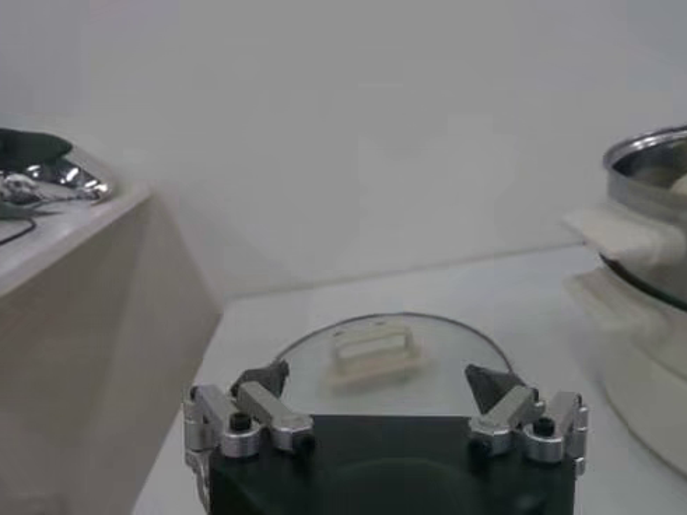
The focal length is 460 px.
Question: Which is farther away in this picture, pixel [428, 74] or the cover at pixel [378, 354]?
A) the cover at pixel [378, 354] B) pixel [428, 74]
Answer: B) pixel [428, 74]

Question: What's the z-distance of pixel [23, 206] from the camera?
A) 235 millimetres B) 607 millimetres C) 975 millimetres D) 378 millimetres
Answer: B) 607 millimetres

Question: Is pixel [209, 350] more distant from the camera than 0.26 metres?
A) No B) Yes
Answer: B) Yes

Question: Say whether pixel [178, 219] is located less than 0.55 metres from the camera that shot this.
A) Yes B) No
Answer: B) No

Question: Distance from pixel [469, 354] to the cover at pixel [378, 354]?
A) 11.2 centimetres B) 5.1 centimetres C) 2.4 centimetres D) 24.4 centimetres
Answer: A) 11.2 centimetres

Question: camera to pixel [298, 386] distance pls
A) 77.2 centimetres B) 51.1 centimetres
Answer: B) 51.1 centimetres

